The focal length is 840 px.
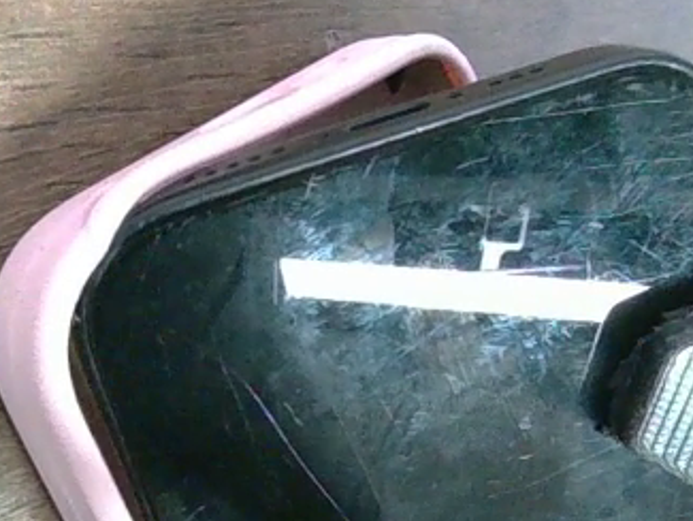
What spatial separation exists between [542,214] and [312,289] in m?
0.026

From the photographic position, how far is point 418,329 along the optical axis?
0.090 meters

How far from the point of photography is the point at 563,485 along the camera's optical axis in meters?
0.102

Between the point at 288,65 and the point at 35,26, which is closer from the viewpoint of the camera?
the point at 35,26

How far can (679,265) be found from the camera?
9.9 centimetres

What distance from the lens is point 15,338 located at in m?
0.075

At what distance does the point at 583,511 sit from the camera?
4.08 inches

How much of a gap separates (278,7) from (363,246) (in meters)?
0.038

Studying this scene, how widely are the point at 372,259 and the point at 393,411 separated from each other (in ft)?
0.056

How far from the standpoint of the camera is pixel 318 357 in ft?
0.283

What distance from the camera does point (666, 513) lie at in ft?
0.355

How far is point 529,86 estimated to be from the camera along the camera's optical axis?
0.292 ft

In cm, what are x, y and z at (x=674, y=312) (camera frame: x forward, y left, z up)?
(10.0, -3.7, -0.6)

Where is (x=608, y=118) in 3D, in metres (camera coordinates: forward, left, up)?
(0.092, -0.027, 0.015)

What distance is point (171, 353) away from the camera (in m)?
0.080

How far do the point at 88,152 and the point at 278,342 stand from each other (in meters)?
0.028

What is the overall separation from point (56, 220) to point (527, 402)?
5.6cm

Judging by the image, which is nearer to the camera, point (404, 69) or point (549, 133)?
point (549, 133)

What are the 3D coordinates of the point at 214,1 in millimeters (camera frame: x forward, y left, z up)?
(98, 15, 30)

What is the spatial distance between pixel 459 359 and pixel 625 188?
0.084 ft

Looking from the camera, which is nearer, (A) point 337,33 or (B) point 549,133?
(B) point 549,133
